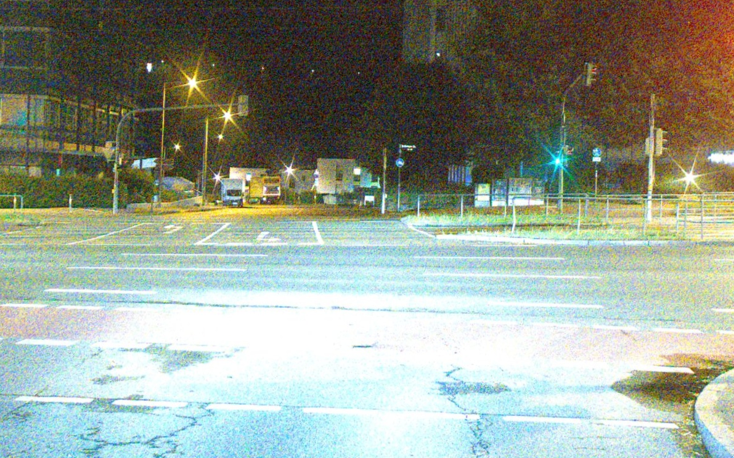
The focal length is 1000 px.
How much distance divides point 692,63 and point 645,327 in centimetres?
4360

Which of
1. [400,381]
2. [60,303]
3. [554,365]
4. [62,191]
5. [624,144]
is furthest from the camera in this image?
[624,144]

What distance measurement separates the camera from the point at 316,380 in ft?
25.8

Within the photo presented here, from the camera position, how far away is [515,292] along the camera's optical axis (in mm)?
14518

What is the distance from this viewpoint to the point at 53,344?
9243 millimetres

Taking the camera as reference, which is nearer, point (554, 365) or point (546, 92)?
point (554, 365)

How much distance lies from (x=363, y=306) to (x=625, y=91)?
43.3 m

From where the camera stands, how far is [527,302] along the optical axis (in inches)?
527

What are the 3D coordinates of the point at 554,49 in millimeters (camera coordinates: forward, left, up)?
(56245, -10730, 9743)

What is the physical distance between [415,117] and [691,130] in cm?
1550

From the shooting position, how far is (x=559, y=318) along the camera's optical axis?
11.9 metres

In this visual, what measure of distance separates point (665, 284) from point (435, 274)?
3734mm

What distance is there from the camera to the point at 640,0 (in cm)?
5235

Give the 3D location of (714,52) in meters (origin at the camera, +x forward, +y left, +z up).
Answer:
(50.95, -18.00, 8.73)

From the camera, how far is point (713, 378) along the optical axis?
8411 millimetres

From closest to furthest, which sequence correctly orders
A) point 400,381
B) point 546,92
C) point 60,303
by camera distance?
point 400,381
point 60,303
point 546,92

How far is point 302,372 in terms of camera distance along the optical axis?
8217 millimetres

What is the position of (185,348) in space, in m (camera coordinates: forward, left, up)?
(9.22, 1.67, -1.04)

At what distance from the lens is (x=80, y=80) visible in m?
63.0

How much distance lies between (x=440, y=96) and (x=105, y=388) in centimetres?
5228

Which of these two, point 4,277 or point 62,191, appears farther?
point 62,191

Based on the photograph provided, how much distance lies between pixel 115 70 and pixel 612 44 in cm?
3804

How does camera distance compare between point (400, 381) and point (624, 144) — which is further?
point (624, 144)
